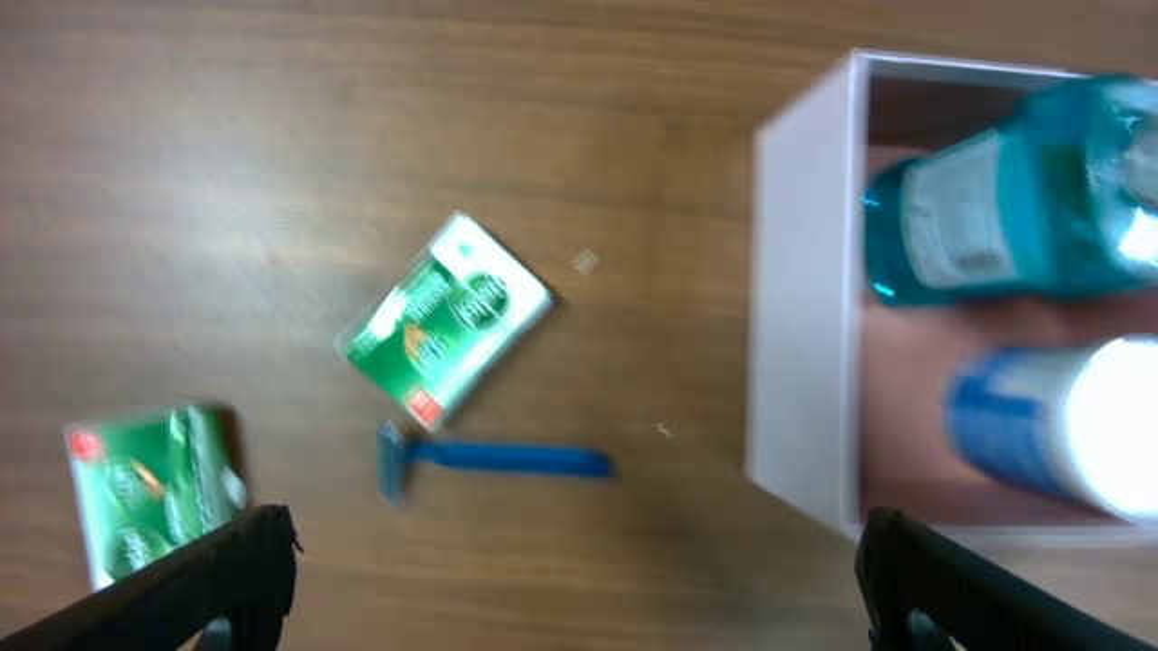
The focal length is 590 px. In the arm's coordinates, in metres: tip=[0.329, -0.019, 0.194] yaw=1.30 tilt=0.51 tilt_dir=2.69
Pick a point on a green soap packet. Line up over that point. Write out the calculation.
Green soap packet: pixel (436, 331)
Going straight down, the gripper lands at: (536, 409)
Error right in the picture ≈ -0.047 m
Error up in the picture ≈ 0.039 m
Picture right, in the arm's axes = (cos(yaw), sin(yaw)) = (cos(1.30), sin(1.30)) = (0.267, 0.964)
Picture up, in the arm's axes = (-sin(yaw), cos(yaw)) = (-0.964, 0.267)
Move = error right × picture right + error up × picture up = -0.047 × (0.267, 0.964) + 0.039 × (-0.964, 0.267) = (-0.050, -0.035) m
New position = tip + move = (0.329, -0.019) + (-0.050, -0.035) = (0.279, -0.054) m
Length of the move = √((-0.050)² + (-0.035)²) = 0.061 m
Already lined up (within 0.02 m)? 0.061 ≥ 0.02, so no
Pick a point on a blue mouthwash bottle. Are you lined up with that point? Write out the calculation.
Blue mouthwash bottle: pixel (1015, 214)
Going straight down, the gripper lands at: (536, 409)
Error right in the picture ≈ 0.177 m
Error up in the picture ≈ 0.084 m
Picture right, in the arm's axes = (cos(yaw), sin(yaw)) = (cos(1.30), sin(1.30)) = (0.267, 0.964)
Picture up, in the arm's axes = (-sin(yaw), cos(yaw)) = (-0.964, 0.267)
Move = error right × picture right + error up × picture up = 0.177 × (0.267, 0.964) + 0.084 × (-0.964, 0.267) = (-0.034, 0.193) m
New position = tip + move = (0.329, -0.019) + (-0.034, 0.193) = (0.295, 0.174) m
Length of the move = √((-0.034)² + 0.193²) = 0.196 m
Lined up (within 0.02 m)? 0.196 ≥ 0.02, so no
